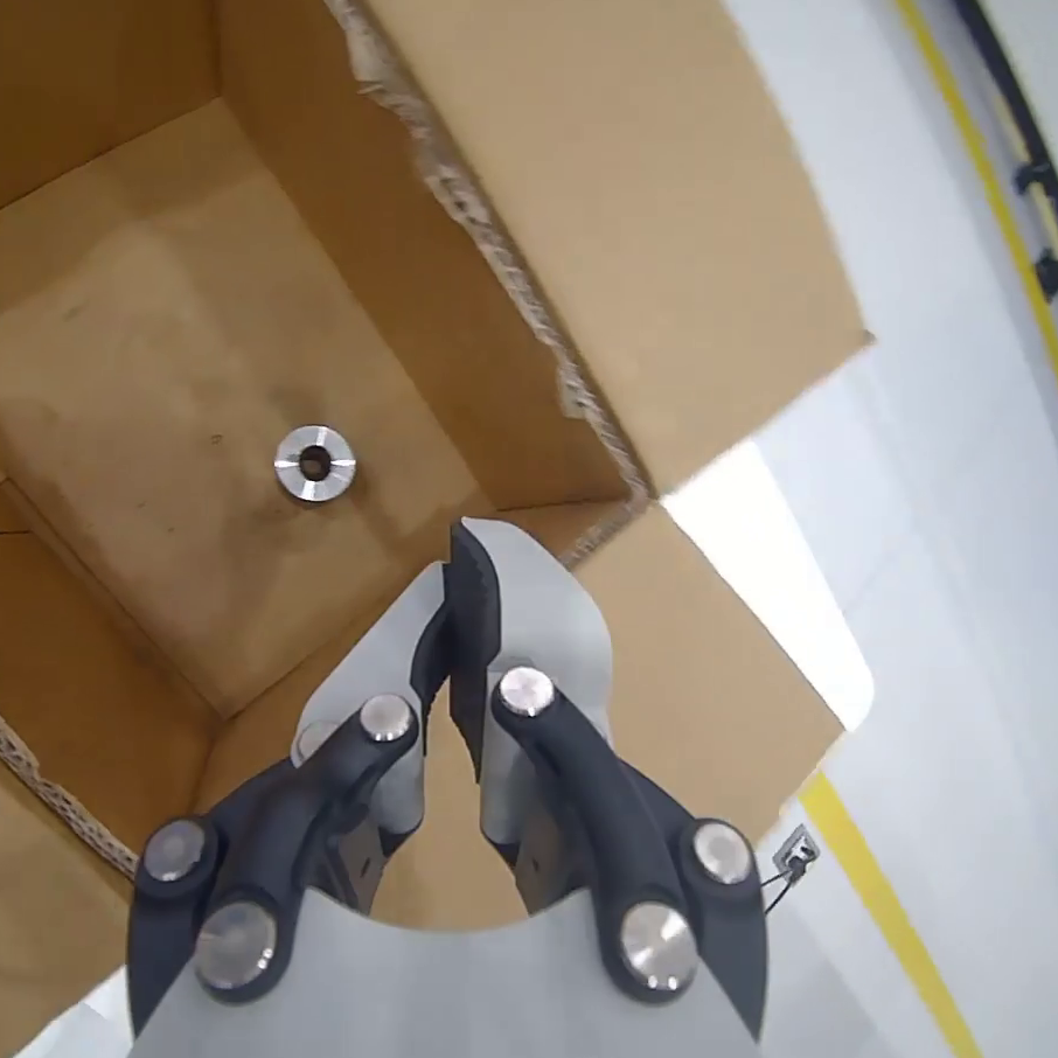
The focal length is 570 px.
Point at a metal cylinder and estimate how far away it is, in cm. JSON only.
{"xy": [315, 459], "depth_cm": 33.2}
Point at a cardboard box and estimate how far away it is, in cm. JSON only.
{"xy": [92, 207], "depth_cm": 29.1}
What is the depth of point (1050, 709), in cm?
174.4
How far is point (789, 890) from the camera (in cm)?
133.2
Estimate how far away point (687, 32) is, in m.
0.215
